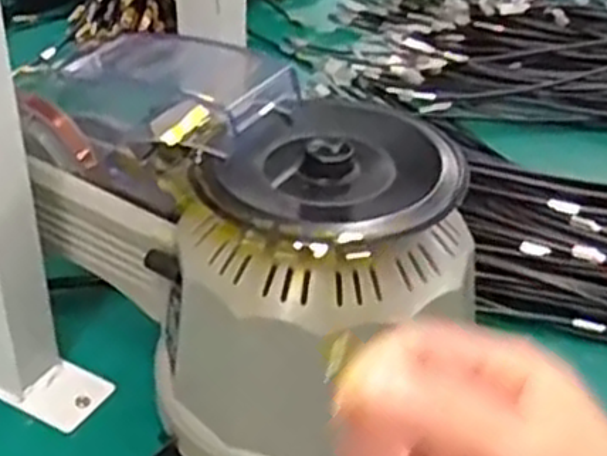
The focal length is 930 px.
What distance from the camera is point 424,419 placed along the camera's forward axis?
25.6cm

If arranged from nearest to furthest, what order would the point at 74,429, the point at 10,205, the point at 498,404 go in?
the point at 498,404 → the point at 10,205 → the point at 74,429

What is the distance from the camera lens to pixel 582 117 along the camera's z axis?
2.463 feet

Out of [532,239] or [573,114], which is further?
[573,114]

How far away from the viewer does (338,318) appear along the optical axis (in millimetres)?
378

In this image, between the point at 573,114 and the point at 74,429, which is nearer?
the point at 74,429

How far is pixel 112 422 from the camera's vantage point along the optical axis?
0.467 meters

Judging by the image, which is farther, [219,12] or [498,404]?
[219,12]

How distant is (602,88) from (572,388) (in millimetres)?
551

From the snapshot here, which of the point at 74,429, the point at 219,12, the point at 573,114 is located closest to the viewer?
the point at 74,429

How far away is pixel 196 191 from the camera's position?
38.8 centimetres

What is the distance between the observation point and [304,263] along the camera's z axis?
0.378m

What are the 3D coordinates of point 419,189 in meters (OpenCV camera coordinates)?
(0.048, -0.016, 0.398)

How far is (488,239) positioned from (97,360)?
0.239 metres

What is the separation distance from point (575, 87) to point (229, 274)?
0.486 metres

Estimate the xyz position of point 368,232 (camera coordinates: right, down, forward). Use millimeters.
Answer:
(25, 2, 373)

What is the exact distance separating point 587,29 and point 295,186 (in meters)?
0.497

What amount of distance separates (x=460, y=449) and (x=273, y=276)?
0.142m

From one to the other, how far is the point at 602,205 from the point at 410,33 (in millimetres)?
336

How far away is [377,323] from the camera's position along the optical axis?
378 mm

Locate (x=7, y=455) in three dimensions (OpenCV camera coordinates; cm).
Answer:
(-14.7, 11.3, 45.4)

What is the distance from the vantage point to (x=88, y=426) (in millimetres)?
467

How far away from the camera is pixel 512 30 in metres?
0.818
